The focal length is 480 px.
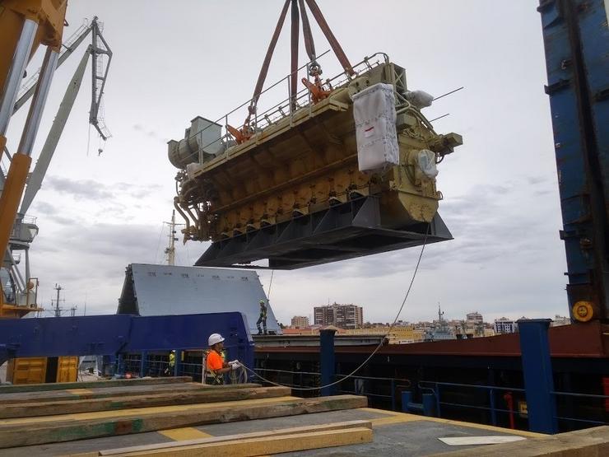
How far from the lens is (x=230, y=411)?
326 cm

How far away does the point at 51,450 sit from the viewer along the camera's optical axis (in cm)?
248

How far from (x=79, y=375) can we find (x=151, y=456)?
56.6 feet

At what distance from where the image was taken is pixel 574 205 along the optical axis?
7121 mm

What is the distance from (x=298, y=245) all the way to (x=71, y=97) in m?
24.8

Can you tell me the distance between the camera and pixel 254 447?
233cm

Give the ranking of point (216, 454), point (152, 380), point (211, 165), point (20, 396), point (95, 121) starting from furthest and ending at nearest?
point (95, 121)
point (211, 165)
point (152, 380)
point (20, 396)
point (216, 454)

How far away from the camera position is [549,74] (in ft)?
25.3

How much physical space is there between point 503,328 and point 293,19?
17.6m

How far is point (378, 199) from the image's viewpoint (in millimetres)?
8164

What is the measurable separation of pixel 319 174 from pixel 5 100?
5.29 meters

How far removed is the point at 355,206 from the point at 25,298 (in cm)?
2138

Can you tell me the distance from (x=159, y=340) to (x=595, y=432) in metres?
5.53

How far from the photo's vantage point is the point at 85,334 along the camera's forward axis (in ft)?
20.3

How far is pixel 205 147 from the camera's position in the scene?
11609 mm

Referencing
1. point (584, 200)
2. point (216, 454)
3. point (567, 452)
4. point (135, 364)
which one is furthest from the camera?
point (135, 364)

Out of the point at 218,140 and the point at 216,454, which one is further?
the point at 218,140

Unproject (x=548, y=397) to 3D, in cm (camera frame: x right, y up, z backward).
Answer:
(306, -211, -598)

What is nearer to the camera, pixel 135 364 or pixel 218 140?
pixel 218 140

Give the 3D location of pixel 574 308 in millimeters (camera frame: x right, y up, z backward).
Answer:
(3798, -1125, -6727)

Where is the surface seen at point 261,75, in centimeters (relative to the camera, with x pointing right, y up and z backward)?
(-101, 358, -1118)

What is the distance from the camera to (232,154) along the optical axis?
404 inches
